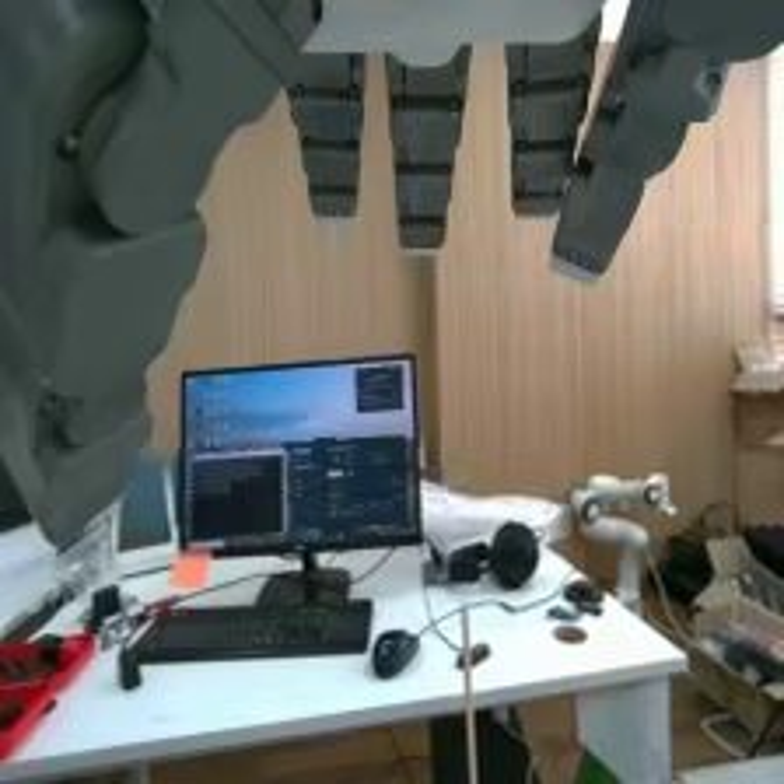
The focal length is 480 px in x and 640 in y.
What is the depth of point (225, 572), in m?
1.225
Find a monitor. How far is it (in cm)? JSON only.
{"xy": [313, 456], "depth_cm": 108.4}
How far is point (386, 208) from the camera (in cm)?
289.0
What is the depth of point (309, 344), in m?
2.808
